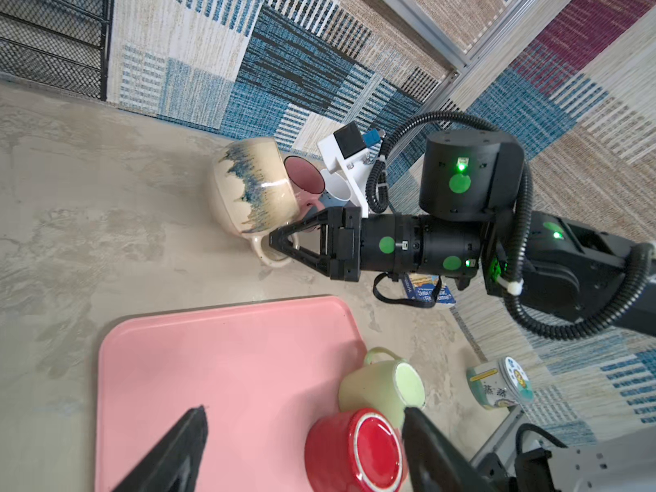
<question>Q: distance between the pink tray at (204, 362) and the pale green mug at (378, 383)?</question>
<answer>22.7 cm</answer>
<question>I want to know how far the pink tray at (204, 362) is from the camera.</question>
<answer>33.5 cm</answer>
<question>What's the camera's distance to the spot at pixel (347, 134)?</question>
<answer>28.3 cm</answer>
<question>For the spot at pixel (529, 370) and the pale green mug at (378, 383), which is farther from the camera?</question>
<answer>The spot at pixel (529, 370)</answer>
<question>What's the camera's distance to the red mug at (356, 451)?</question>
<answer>30.4 cm</answer>
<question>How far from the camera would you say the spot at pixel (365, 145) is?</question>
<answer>27.9 cm</answer>
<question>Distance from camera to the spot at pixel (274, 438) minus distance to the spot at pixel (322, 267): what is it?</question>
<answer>5.6 cm</answer>
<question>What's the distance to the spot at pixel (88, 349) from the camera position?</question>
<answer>27.4 cm</answer>
